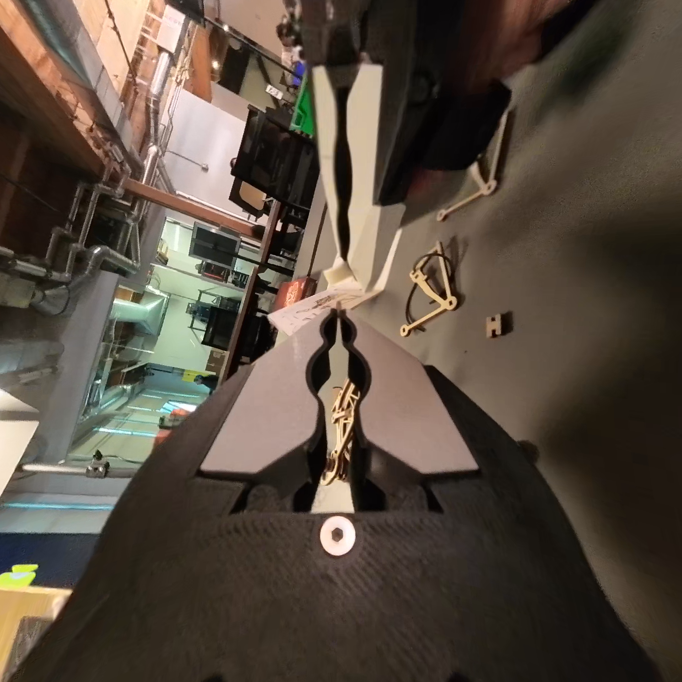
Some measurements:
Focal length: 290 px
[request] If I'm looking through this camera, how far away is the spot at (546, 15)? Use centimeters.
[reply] That's 9.1 cm.
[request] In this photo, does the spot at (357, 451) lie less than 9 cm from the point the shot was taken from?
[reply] No
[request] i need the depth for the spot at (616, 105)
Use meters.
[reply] Around 0.110 m.
